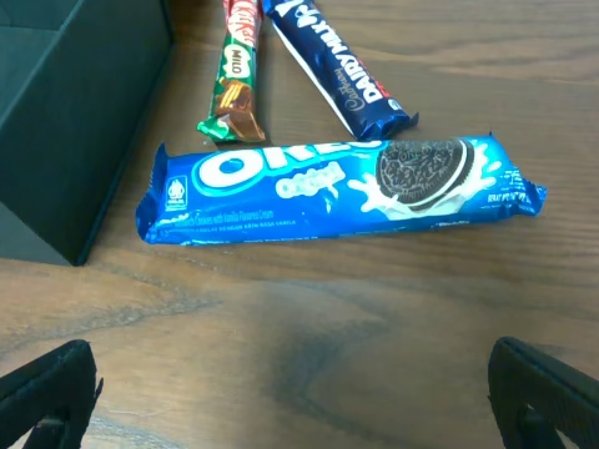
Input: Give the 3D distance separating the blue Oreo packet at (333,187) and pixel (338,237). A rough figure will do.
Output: ~4 centimetres.
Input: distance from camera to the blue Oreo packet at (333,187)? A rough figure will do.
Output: ~18 centimetres.
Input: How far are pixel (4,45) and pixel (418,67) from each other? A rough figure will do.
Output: ~29 centimetres.
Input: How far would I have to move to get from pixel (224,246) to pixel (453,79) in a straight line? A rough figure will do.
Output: ~19 centimetres.
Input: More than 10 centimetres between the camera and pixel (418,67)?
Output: Yes.
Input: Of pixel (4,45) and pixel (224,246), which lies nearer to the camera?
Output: Pixel (224,246).
